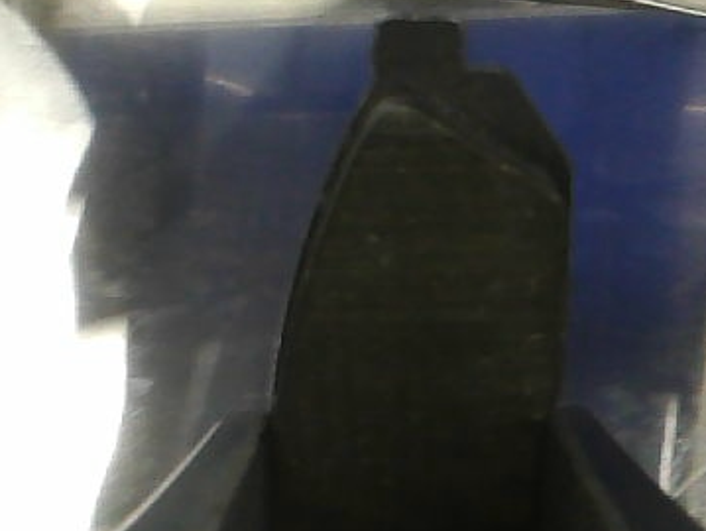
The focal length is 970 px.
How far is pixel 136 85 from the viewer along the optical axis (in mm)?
579

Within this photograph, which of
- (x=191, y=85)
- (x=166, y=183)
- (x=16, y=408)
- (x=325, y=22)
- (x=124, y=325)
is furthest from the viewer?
(x=325, y=22)

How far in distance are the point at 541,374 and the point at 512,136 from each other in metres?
0.029

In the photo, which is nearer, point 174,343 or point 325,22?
point 174,343

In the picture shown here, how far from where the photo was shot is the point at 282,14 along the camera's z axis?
63.4 centimetres

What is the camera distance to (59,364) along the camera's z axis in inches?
16.45

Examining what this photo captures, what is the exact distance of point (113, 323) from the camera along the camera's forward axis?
43.4 centimetres

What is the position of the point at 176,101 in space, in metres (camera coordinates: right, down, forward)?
(-0.102, -0.095, 0.564)

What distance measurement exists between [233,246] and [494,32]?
0.240 m

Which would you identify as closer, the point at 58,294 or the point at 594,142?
the point at 58,294

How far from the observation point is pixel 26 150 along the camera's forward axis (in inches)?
21.11

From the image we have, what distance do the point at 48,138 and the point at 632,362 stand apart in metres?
0.336

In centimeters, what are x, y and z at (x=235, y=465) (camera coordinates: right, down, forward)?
(-1.3, 2.2, 11.0)

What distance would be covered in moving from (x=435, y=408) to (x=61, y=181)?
42.9 cm

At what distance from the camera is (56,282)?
1.494 ft

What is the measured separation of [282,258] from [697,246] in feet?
0.629

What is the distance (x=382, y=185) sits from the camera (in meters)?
0.113

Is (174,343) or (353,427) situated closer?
(353,427)

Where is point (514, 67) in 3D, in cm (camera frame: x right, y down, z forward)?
(9.4, -11.6, 56.4)

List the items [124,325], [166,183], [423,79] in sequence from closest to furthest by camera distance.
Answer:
[423,79], [124,325], [166,183]

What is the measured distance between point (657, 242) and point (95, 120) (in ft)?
1.029

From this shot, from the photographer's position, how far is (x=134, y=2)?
2.168 feet

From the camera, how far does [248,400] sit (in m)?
0.395
